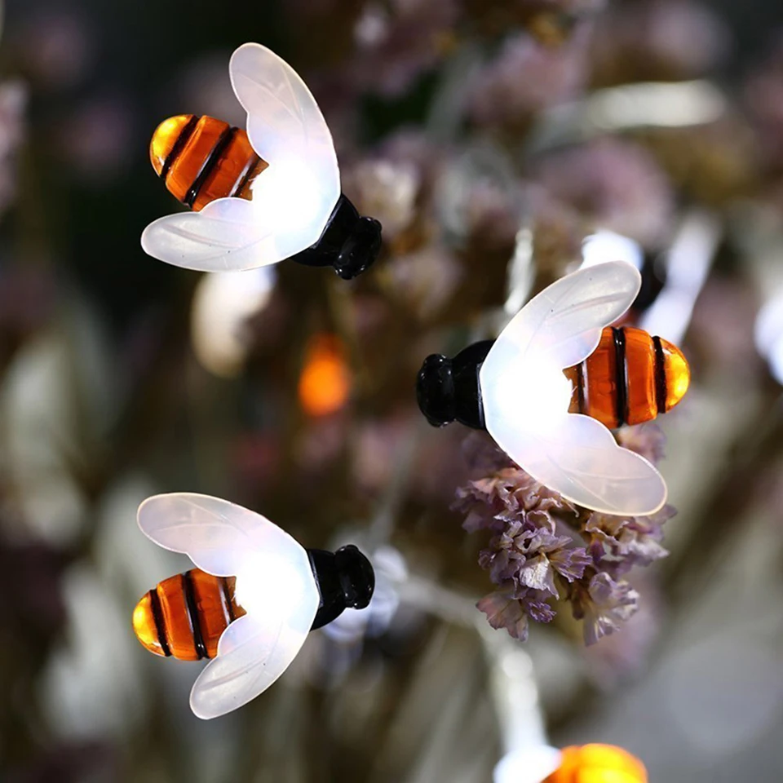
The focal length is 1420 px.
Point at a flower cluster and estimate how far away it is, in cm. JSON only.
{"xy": [558, 548], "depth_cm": 16.6}
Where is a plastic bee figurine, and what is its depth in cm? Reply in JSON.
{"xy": [561, 398], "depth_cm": 16.4}
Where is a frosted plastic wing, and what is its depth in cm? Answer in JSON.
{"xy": [287, 146], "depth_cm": 16.7}
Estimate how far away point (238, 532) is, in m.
0.169
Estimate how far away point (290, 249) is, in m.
0.168
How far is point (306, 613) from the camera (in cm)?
17.1
